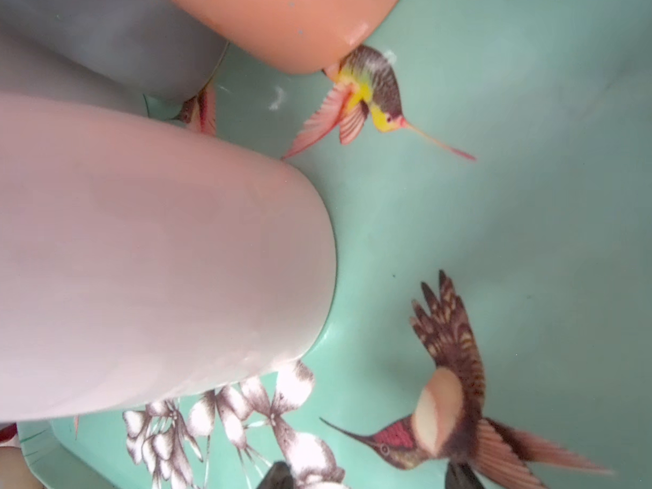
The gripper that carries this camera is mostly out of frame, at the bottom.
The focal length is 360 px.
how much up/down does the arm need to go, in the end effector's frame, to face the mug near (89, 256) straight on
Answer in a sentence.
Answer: Relative to where the jaws point in the wrist view, the mug near (89, 256) is 59 mm up.
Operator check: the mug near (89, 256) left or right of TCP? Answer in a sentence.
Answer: Measured against the claw, the mug near (89, 256) lies left.
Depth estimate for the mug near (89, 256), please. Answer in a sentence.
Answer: The distance between the lens and the mug near (89, 256) is 73 mm.
